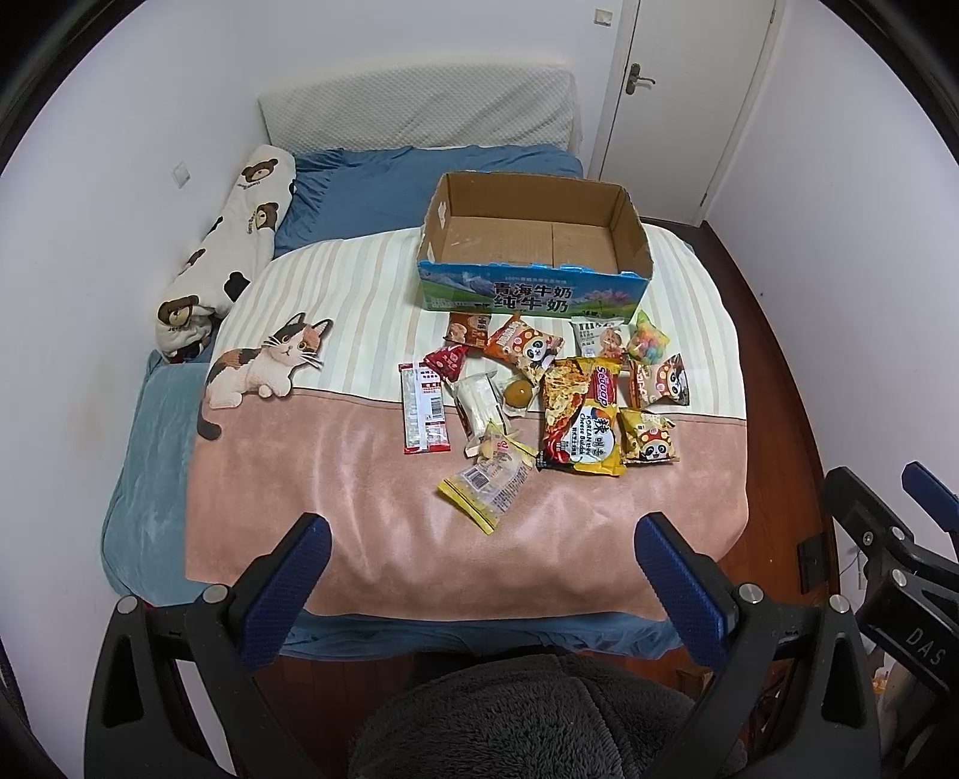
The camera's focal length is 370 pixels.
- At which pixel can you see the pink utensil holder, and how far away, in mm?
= not in frame
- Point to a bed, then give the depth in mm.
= (252, 540), 362 millimetres
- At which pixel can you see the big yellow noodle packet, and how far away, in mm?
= (582, 414), 417 millimetres
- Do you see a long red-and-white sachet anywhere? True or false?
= true
